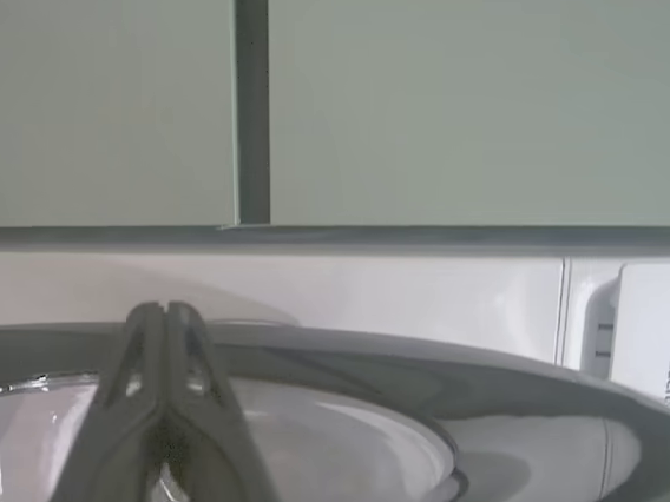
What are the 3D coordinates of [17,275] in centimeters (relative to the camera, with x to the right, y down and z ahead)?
(-29.6, 2.1, 49.6)

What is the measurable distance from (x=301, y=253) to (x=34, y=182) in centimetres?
26.3

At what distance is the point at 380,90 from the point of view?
46.6 centimetres

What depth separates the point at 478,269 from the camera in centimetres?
48.1

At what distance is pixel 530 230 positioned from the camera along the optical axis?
50.0 centimetres

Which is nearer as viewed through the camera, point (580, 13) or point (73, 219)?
point (580, 13)

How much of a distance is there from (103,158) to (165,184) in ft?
0.211

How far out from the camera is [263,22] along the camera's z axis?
46.8 centimetres

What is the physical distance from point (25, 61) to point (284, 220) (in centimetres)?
27.9

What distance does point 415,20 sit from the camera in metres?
0.453

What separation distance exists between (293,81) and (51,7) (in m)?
0.225

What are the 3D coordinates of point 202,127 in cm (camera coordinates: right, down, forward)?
(-11.2, -10.6, 49.0)

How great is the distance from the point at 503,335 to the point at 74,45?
0.433 meters

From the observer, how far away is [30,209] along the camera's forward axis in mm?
506

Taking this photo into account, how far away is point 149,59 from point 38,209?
0.573ft

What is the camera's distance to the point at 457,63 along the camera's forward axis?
0.459 meters

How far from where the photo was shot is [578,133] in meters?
0.466

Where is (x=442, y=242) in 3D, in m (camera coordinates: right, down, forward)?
(0.084, -0.006, 0.504)

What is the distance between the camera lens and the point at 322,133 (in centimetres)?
47.6
